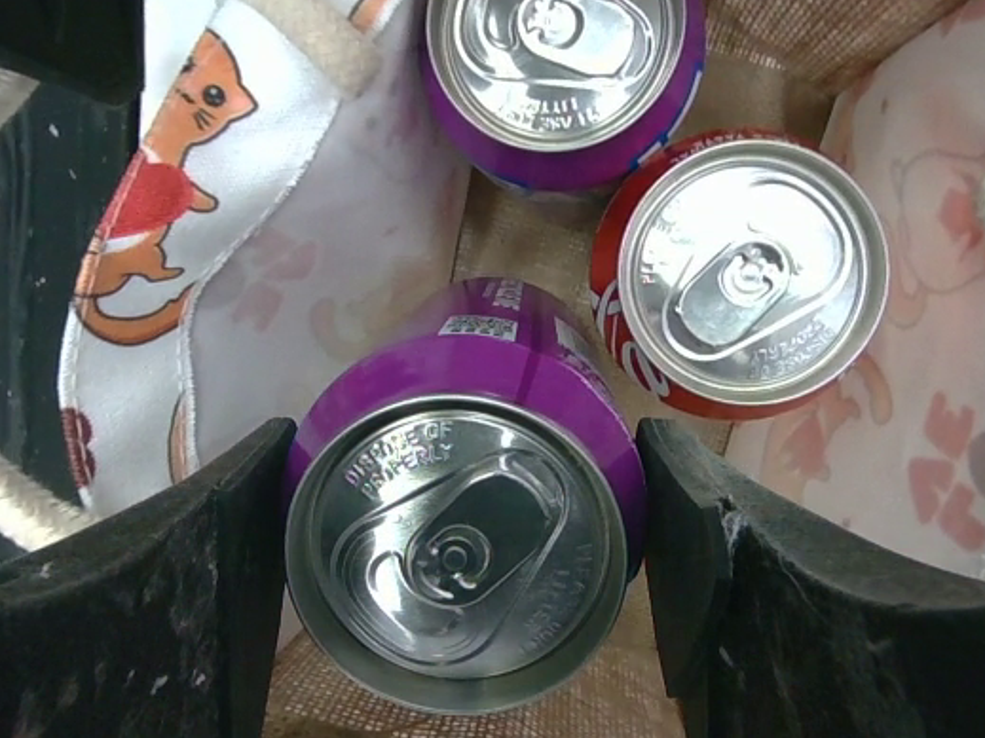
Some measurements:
Before I do anything, I need to know how wide the purple Fanta can at pixel (465, 524) is.
Answer: 59 mm.
How much is the width of the red can at pixel (739, 264)?
Answer: 60 mm.
Quick one: depth of the red can at pixel (739, 264)?
Answer: 150 mm.
What's the distance from my viewpoint to the purple Fanta can at pixel (465, 524)?
Answer: 110 mm.
